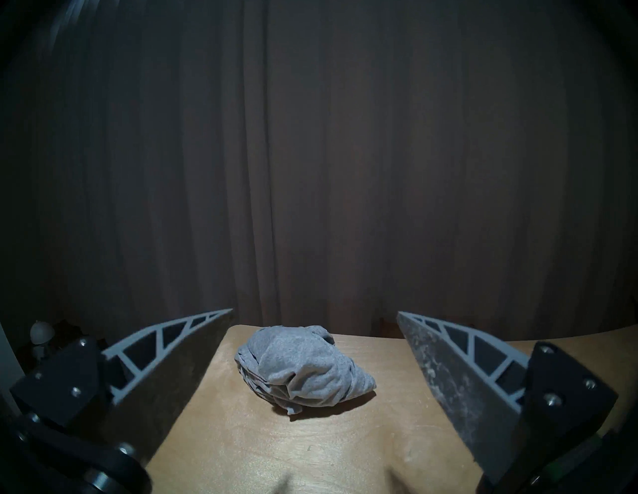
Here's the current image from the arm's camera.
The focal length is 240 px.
Depth reading at point (x=152, y=277)? 1076 millimeters
Tell me if the grey garment located at (x=304, y=366) is farther away than point (x=107, y=233). (yes/no) no
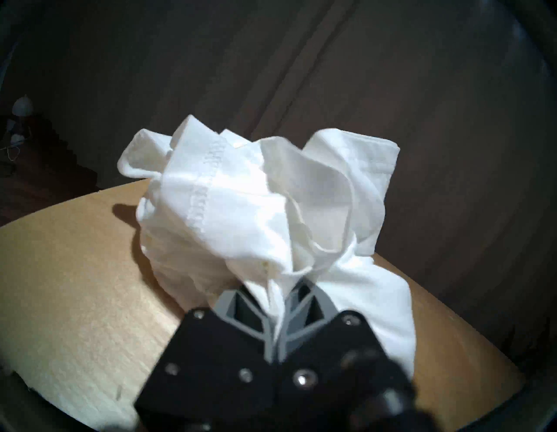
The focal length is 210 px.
Depth reading at the white garment located at (x=241, y=205)? 103 millimeters
Tell me if point (x=79, y=142) is farther away than point (x=435, y=77). (yes/no) yes
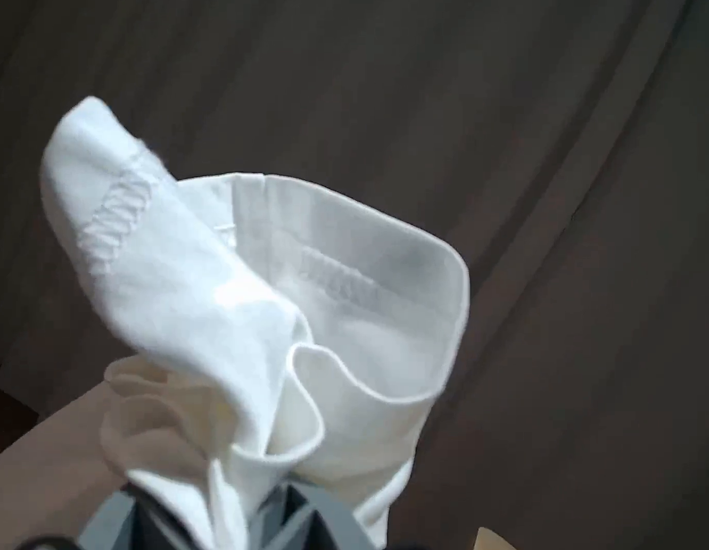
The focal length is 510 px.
Depth reading at point (x=545, y=514)? 861 millimeters
Tell me if point (x=19, y=234) is farther away than the white cloth located at (x=217, y=309). (yes/no) yes
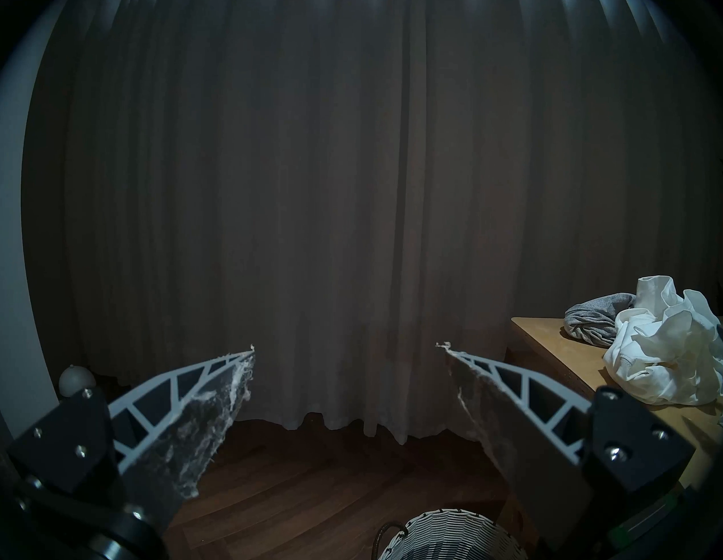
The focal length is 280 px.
Depth reading at the curtain located at (x=351, y=194)? 1019 millimeters
Tell me if point (x=449, y=463) is farther away than point (x=375, y=509). (yes/no) yes
